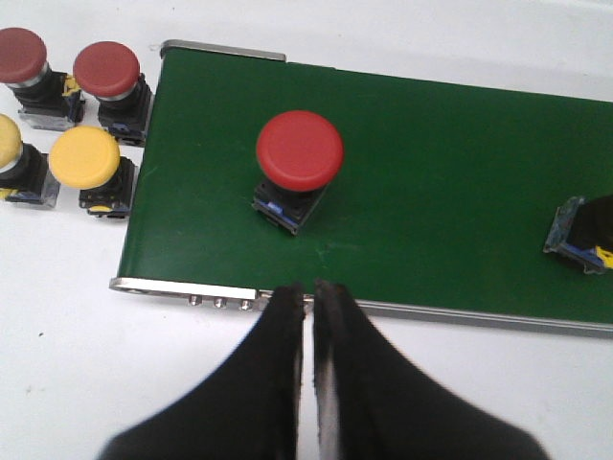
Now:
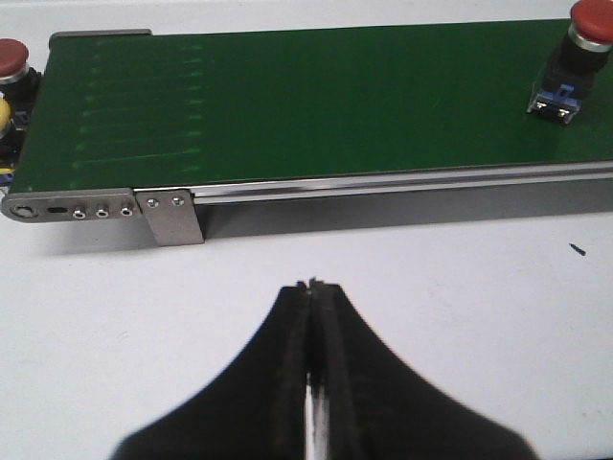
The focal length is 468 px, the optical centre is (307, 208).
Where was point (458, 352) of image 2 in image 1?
out of view
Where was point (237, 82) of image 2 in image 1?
[380, 151]
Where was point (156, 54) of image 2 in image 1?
[288, 92]
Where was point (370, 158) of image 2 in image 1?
[526, 291]
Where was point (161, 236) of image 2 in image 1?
hidden
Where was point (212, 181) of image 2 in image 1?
hidden
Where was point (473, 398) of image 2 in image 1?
out of view
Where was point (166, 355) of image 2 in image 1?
hidden
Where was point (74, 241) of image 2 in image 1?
hidden
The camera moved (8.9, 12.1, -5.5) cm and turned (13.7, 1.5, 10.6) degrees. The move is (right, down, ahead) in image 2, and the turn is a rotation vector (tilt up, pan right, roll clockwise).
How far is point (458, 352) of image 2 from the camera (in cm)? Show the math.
Match in image 1: out of view, so can't triangulate
Estimated depth ≈ 31.7 cm
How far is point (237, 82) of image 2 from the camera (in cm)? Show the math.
Match in image 1: (380, 151)
Lens distortion: small
With the camera's turn undone = (380, 151) rotated by (-13.7, -1.5, -10.6) degrees = (366, 252)
Disparity in y = 252 − 82 = 170 px
Pixels from centre = 252 − 208 = 44 px
Depth = (focal length × move down − pixels from centre × move ahead) / disparity = (468 × 12.1 − 44 × (-5.5)) / 170 = (5662.8 − (-242)) / 170 = 5904.8 / 170 = 34.7 cm
